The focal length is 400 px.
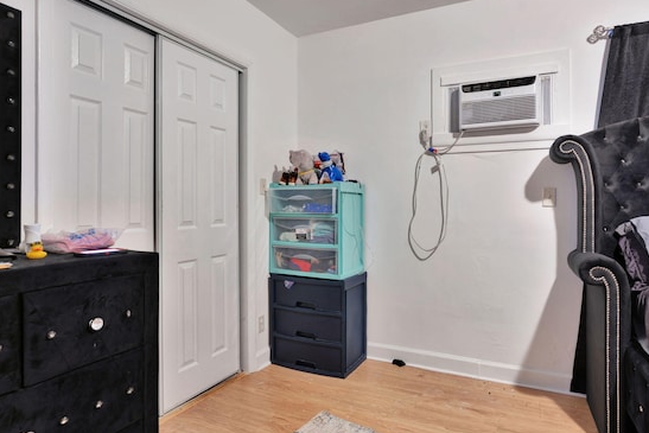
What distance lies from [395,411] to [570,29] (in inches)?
93.2

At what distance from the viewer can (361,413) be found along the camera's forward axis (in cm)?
205

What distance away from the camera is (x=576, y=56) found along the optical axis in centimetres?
223

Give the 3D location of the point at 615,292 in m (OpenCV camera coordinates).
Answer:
(1.20, 0.31, 1.59)

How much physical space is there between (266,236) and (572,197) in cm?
192

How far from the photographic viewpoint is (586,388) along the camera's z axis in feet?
7.06

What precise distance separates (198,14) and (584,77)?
2201 mm

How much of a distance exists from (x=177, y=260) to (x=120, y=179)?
509 millimetres

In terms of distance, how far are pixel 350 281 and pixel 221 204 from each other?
3.13 feet

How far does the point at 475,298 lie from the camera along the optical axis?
8.22 feet

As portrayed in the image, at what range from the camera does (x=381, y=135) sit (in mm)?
2774

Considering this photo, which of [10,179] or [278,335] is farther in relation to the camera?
[278,335]

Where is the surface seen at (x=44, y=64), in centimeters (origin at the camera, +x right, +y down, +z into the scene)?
(-104, -57, 152)

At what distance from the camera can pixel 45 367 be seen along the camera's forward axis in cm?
104

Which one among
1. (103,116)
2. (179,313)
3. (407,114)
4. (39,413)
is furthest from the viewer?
(407,114)

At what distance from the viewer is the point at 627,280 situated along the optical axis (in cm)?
157

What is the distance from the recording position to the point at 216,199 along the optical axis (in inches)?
95.1

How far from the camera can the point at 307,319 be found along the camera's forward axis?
2.63m

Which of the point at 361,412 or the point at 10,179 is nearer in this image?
the point at 10,179

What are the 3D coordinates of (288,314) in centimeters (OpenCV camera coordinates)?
(-24, 67, 269)

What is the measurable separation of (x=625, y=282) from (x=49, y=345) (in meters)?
2.01

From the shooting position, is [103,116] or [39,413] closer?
[39,413]

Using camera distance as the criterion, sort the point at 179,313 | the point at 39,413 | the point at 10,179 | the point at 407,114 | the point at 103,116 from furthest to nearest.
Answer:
the point at 407,114
the point at 179,313
the point at 103,116
the point at 10,179
the point at 39,413
